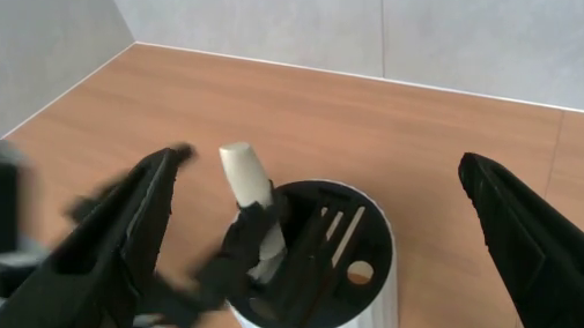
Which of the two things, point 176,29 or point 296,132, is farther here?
point 176,29

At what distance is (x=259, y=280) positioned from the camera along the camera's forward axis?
0.315 meters

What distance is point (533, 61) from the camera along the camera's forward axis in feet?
1.841

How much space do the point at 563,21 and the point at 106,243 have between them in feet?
2.035

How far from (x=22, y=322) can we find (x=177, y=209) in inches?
22.73

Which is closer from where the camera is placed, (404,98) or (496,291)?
(496,291)

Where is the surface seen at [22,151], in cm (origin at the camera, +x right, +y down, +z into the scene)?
(-61.2, -2.7, 85.2)

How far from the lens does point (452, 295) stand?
1.432 feet

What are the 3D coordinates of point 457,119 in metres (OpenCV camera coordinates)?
(0.280, -0.075, 0.638)

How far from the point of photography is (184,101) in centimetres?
88.1

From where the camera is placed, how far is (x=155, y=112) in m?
0.879

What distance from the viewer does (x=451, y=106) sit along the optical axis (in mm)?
668

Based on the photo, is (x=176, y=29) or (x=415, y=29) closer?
(x=415, y=29)

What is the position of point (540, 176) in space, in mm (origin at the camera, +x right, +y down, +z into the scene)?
(348, 17, 522)

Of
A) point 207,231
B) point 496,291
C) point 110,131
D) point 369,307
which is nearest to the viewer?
point 369,307

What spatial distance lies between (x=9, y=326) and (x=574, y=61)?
26.41 inches

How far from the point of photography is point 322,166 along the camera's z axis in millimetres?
630

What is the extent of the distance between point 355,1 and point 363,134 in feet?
0.751

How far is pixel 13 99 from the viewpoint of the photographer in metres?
0.898

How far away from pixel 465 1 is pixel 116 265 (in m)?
0.614

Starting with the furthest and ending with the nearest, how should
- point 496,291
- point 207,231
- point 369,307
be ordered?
point 207,231, point 496,291, point 369,307

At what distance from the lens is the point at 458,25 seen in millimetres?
586

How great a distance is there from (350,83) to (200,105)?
0.337 meters
